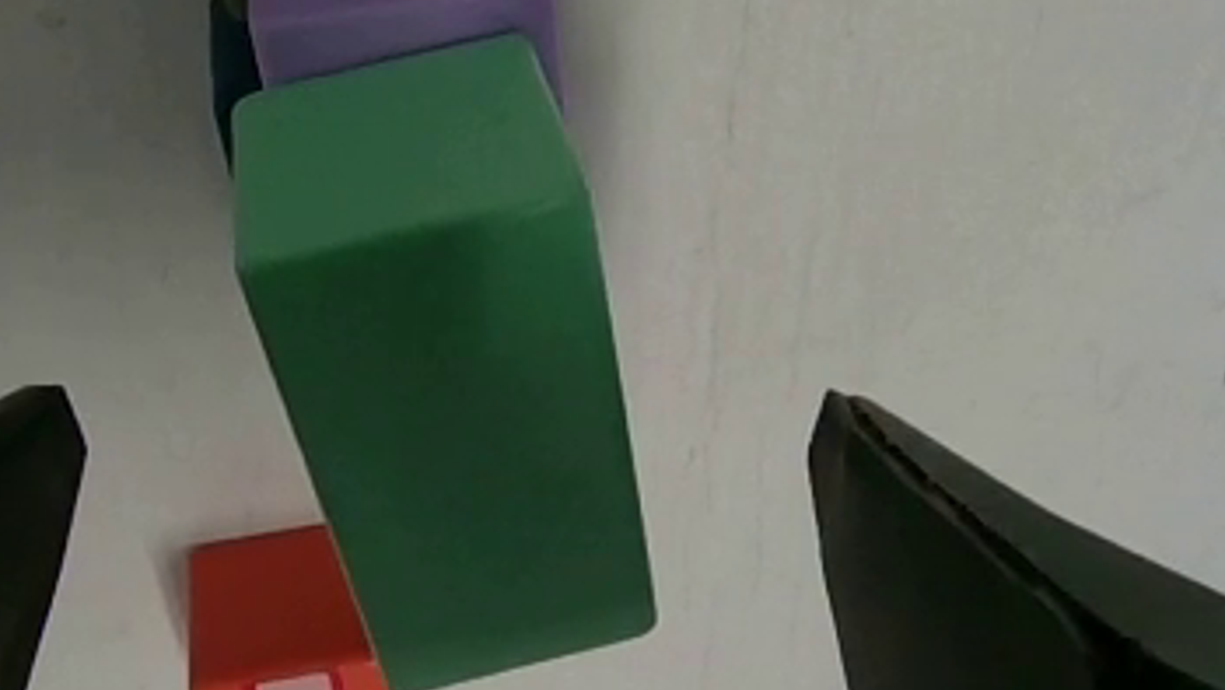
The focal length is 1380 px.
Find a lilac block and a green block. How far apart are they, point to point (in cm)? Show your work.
Lilac block: at (355, 8), depth: about 13.5 cm
Green block: at (418, 253), depth: about 11.3 cm
Offset across the image: about 2.5 cm
Depth offset = 13.5 - 11.3 = 2.2 cm
Distance = sqrt(offset across the image^2 + depth offset^2) = sqrt(2.5^2 + 2.2^2) = 3.3 cm
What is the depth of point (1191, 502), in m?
0.271
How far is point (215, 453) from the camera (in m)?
0.219
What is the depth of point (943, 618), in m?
0.107
